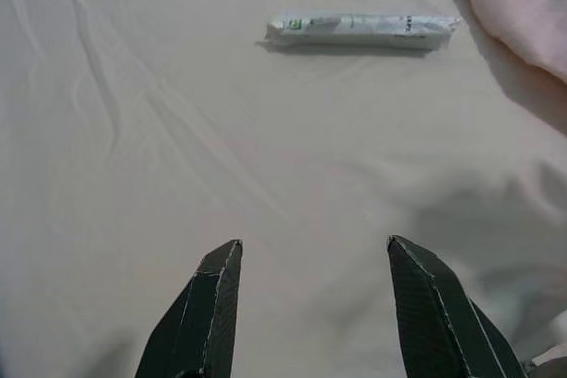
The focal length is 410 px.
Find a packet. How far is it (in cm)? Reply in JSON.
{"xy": [360, 28], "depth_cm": 31.8}
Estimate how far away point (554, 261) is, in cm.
23.6
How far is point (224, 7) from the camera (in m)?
0.341
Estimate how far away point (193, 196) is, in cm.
24.6
